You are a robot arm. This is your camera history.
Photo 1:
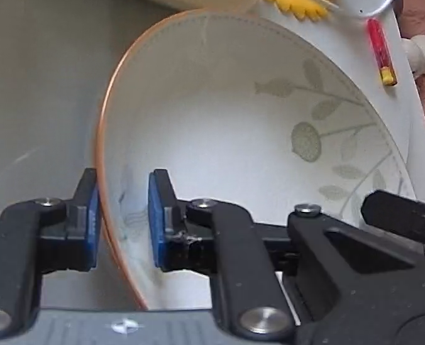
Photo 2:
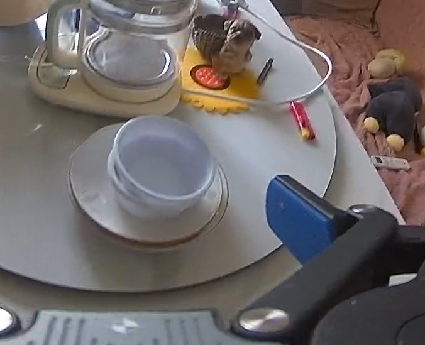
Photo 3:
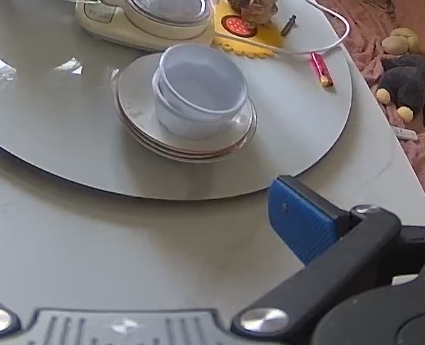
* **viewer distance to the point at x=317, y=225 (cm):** 11.9
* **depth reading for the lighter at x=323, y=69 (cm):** 85.0
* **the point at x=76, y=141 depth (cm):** 59.5
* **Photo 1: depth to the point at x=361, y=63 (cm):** 49.5
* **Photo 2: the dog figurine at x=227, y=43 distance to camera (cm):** 77.7
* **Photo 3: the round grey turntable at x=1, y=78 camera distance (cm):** 61.3
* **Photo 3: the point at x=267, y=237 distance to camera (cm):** 61.6
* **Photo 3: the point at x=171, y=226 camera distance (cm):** 58.2
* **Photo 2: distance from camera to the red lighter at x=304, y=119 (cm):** 79.5
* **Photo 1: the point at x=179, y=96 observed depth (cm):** 19.9
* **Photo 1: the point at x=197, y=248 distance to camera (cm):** 11.2
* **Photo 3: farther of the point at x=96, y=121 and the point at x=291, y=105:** point at x=291, y=105
